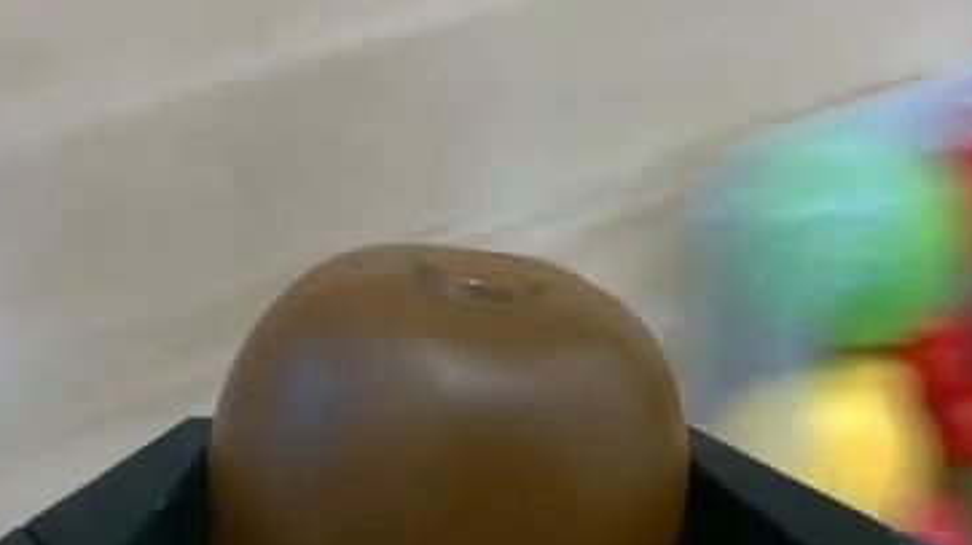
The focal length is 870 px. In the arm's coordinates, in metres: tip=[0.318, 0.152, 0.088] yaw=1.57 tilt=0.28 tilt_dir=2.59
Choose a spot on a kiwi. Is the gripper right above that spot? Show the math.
Kiwi: at (444, 498)
Spot straight below the gripper: (450, 466)
Error right in the image ≈ -0.008 m
Error up in the image ≈ 0.006 m, after correcting for the viewing angle (in raw pixels, the point is below the landing spot)
Image right, in the arm's axes = (cos(yaw), sin(yaw)) = (cos(1.57), sin(1.57)) = (0.001, 1.000)
Image up, in the arm's axes = (-sin(yaw), cos(yaw)) = (-1.000, 0.001)
Move = error right × image right + error up × image up = -0.008 × (0.001, 1.000) + 0.006 × (-1.000, 0.001) = (-0.006, -0.008) m
Goal = tip + move = (0.318, 0.152) + (-0.006, -0.008) = (0.312, 0.144) m
Length of the move = √((-0.006)² + (-0.008)²) = 0.010 m
Lined up (within 0.02 m)? 0.010 < 0.02, so yes
